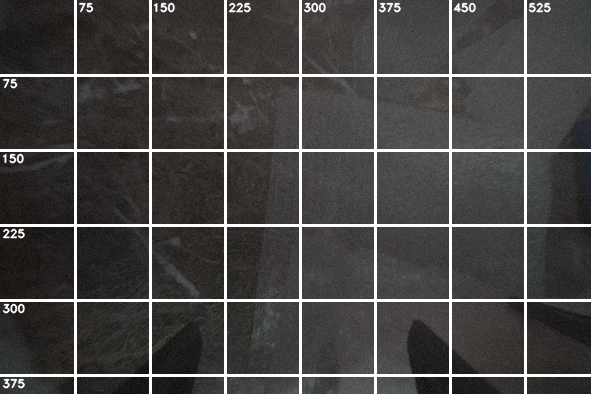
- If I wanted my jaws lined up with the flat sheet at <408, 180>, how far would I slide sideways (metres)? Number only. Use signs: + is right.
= 0.109
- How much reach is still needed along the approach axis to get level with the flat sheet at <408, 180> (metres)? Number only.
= 0.162
